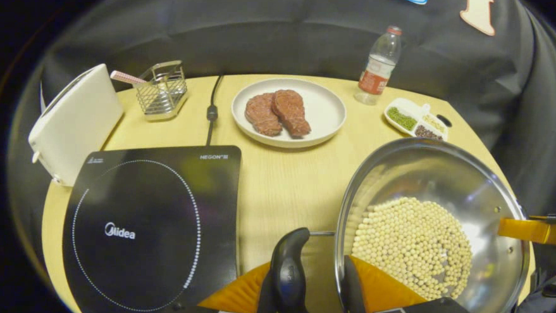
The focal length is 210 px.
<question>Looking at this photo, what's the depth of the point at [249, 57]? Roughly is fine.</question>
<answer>18 inches</answer>
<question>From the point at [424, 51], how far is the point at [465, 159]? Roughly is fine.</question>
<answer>18 inches</answer>
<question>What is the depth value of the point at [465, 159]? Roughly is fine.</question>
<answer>7 inches</answer>
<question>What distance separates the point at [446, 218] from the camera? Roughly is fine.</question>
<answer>7 inches</answer>
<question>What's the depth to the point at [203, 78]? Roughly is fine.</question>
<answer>19 inches</answer>
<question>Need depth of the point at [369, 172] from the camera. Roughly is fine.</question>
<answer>7 inches</answer>
